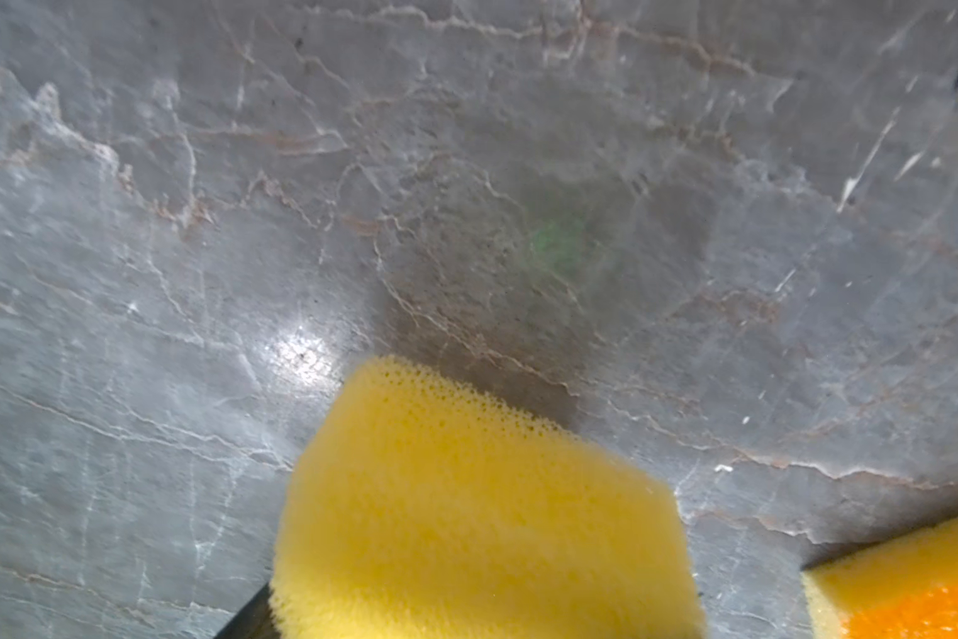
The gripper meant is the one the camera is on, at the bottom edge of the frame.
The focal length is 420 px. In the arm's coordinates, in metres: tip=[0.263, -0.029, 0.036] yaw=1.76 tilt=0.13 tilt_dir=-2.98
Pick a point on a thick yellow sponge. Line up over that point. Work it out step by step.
Thick yellow sponge: pixel (935, 612)
Going straight down, the gripper lands at: (449, 509)
Gap right in the picture ~ 0.129 m
Gap up in the picture ~ -0.019 m
Picture right, in the arm's axes = (cos(yaw), sin(yaw)) = (cos(1.76), sin(1.76)) = (-0.188, 0.982)
Picture up, in the arm's axes = (-sin(yaw), cos(yaw)) = (-0.982, -0.188)
Move = gap right * picture right + gap up * picture up = 0.129 * (-0.188, 0.982) + (-0.019) * (-0.982, -0.188) = (-0.006, 0.130) m
New position = tip + move = (0.263, -0.029) + (-0.006, 0.130) = (0.257, 0.101) m
Length of the move = sqrt((-0.006)**2 + 0.130**2) = 0.130 m
Lined up already (within 0.02 m)? 0.130 >= 0.02, so no
